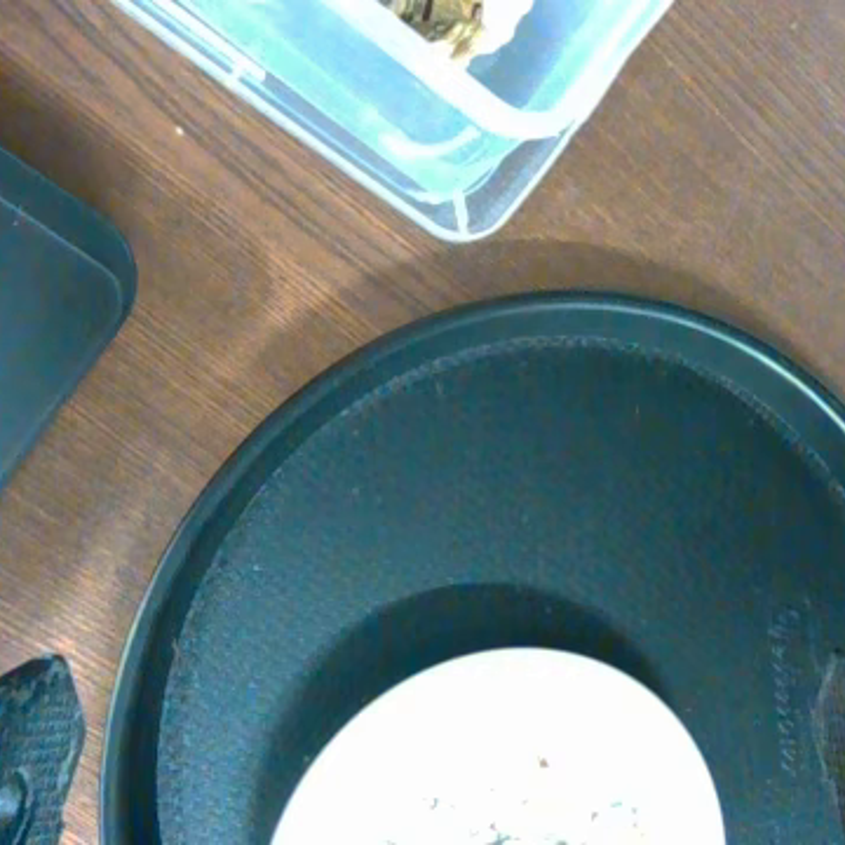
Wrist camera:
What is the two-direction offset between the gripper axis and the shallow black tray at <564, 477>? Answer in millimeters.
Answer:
Right 46 millimeters; down 88 millimeters.
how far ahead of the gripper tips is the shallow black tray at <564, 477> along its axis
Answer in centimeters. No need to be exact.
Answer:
About 21 centimeters.
